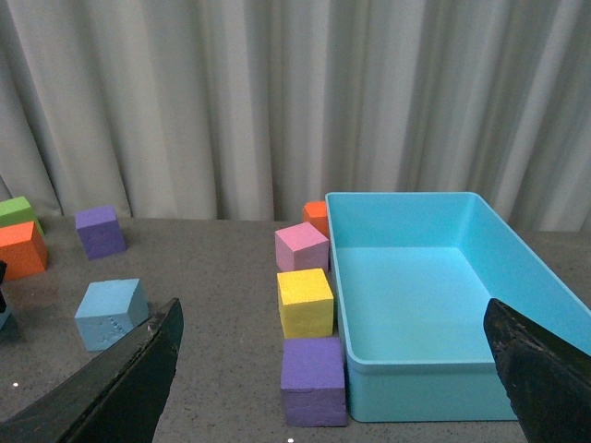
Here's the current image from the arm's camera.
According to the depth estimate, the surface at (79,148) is 637 millimeters from the camera.
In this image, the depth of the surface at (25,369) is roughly 416 millimeters.
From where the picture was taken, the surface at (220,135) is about 660 millimeters away.
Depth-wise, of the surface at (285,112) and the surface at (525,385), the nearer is the surface at (525,385).
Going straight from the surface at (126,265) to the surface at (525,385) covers 600 millimeters.
